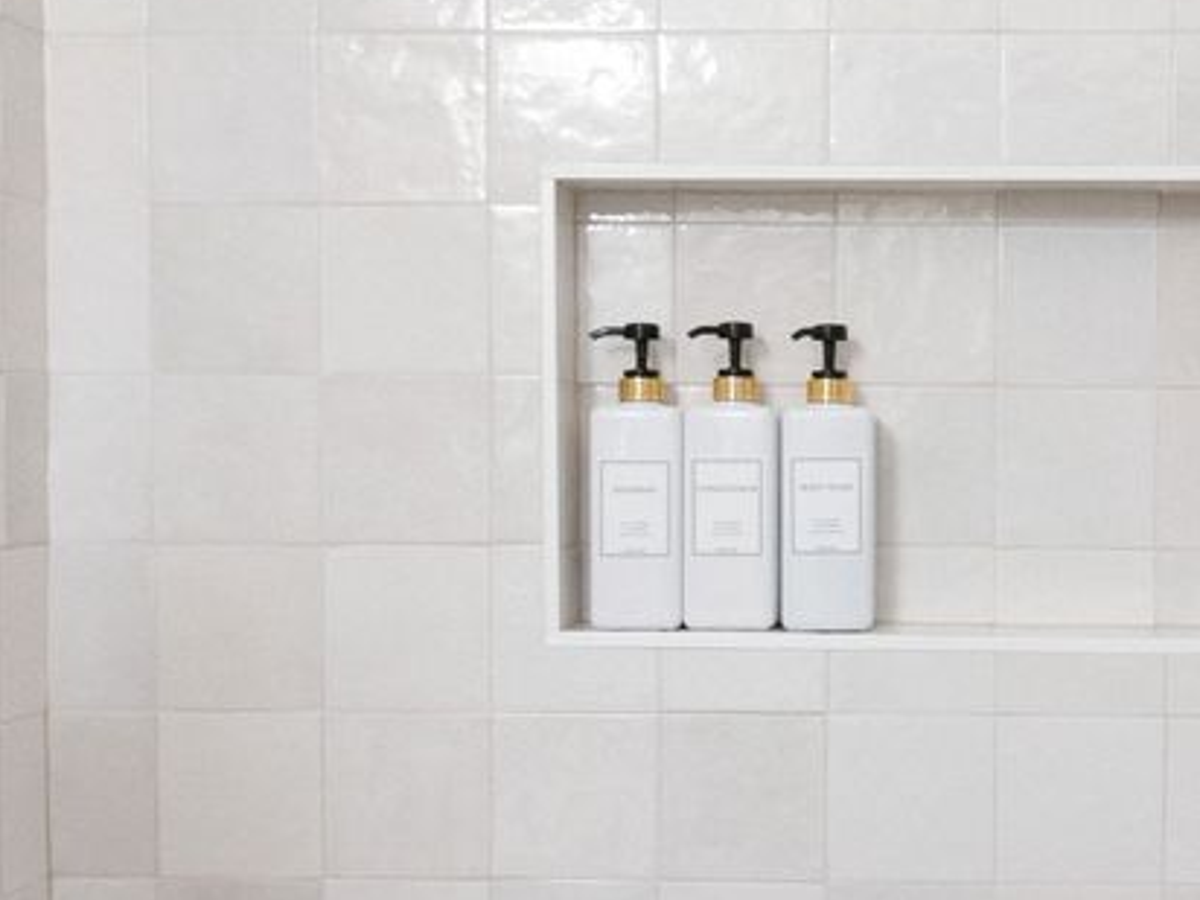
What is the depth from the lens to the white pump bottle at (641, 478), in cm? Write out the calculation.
Edge pixels: (635, 321), (633, 633)
True size parallel to the image plane ≈ 23.5 cm
Size in pixels = sqrt((635 - 633)^2 + (633 - 321)^2) = 312 px
Focal length ≈ 2360 px
Distance = focal length * true size / size in pixels = 2360 * 23.5 / 312 = 177.8 cm
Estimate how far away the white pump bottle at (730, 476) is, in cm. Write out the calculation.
Edge pixels: (732, 320), (730, 633)
True size parallel to the image plane ≈ 23.6 cm
Size in pixels = sqrt((732 - 730)^2 + (633 - 320)^2) = 313 px
Distance = focal length * true size / size in pixels = 2360 * 23.6 / 313 = 177.9 cm
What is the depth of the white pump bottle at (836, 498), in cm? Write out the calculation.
Edge pixels: (830, 321), (828, 635)
True size parallel to the image plane ≈ 23.5 cm
Size in pixels = sqrt((830 - 828)^2 + (635 - 321)^2) = 314 px
Distance = focal length * true size / size in pixels = 2360 * 23.5 / 314 = 176.6 cm
